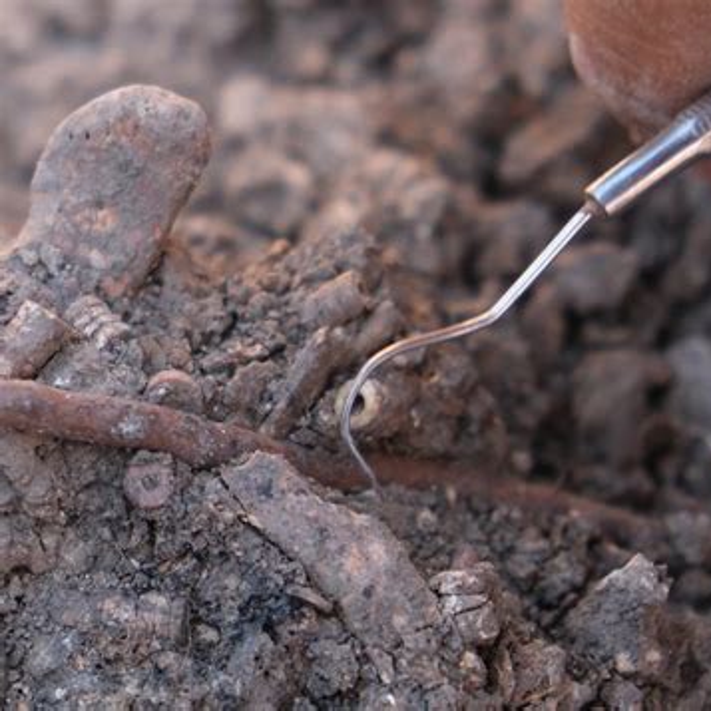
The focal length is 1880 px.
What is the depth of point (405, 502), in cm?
18.7
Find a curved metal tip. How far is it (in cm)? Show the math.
Position in the image: (455, 331)
Edge pixels: (341, 429), (592, 212)
Size in pixels = √((592 - 341)² + (429 - 212)²) = 332 px
Actual size ≈ 3.4 cm
Depth = focal length × actual size / size in pixels = 1880 × 3.4 / 332 = 19.3 cm
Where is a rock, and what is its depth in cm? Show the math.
Position in the image: (114, 190)
Edge pixels: (58, 295), (172, 94)
Size in pixels = √((172 - 58)² + (295 - 94)²) = 231 px
Actual size ≈ 2.3 cm
Depth = focal length × actual size / size in pixels = 1880 × 2.3 / 231 = 18.7 cm
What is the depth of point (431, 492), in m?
0.190
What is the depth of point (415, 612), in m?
0.171
